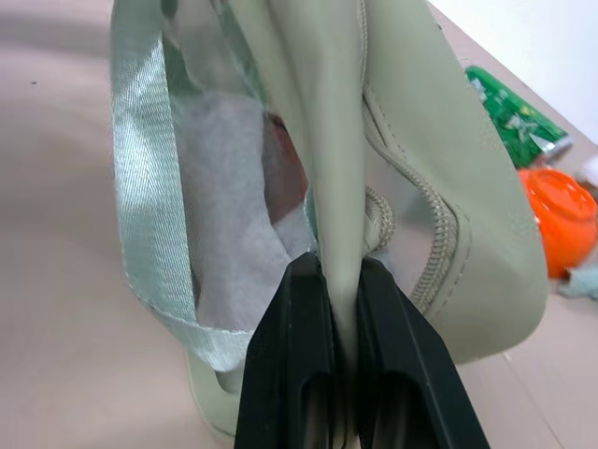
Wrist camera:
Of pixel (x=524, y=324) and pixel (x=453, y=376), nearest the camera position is pixel (x=453, y=376).
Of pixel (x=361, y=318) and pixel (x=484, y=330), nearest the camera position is pixel (x=361, y=318).
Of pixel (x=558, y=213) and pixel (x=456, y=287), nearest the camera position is pixel (x=456, y=287).
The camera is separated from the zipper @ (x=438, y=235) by 8.7cm.
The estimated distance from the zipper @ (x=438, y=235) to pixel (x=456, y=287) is 1.3cm.
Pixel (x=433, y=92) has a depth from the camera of 10.5cm.
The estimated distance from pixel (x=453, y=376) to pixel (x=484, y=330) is 3.9cm.
